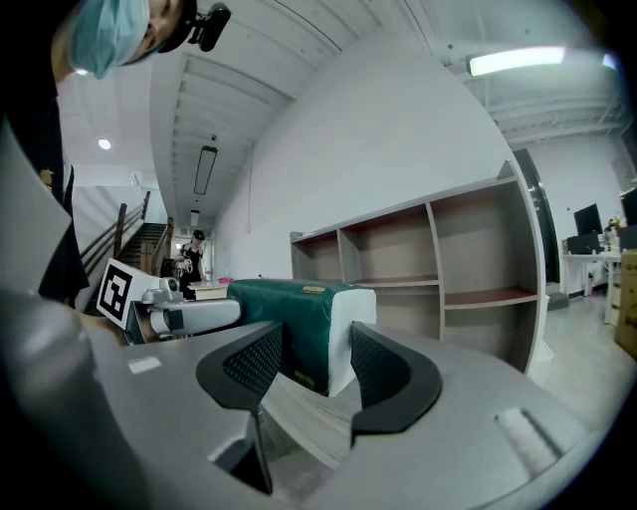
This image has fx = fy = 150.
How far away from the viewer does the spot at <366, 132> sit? Roughly 59.6 cm.
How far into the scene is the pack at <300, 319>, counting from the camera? Roughly 9.4 cm.
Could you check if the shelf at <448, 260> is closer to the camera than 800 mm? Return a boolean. True
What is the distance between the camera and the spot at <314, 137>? Roughly 86.1 cm.
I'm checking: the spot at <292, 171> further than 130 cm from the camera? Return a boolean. False
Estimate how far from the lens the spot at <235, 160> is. Roughly 195.4 cm.
